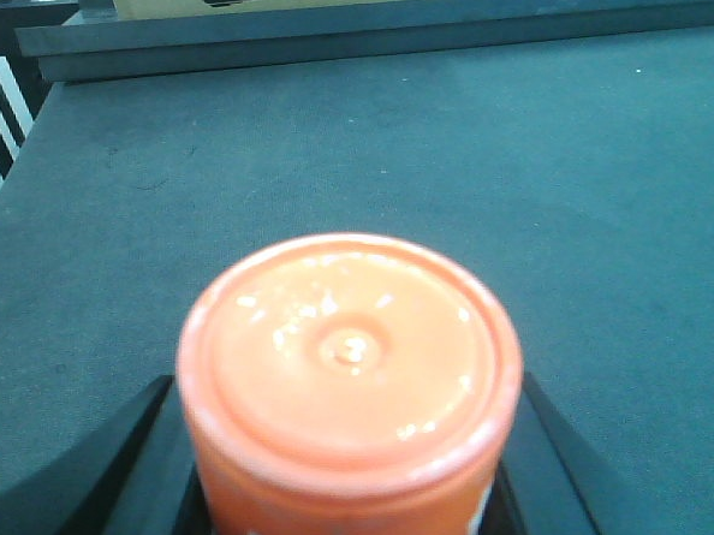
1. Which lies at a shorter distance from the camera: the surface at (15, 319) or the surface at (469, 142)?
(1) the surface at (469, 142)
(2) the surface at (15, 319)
(2) the surface at (15, 319)
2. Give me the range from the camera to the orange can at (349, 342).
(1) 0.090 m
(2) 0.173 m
(1) 0.090 m
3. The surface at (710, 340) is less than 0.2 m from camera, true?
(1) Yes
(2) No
(2) No
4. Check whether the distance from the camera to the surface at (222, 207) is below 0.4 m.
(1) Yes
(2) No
(2) No
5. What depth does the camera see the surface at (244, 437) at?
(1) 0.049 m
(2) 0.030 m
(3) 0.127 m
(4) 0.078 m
(4) 0.078 m
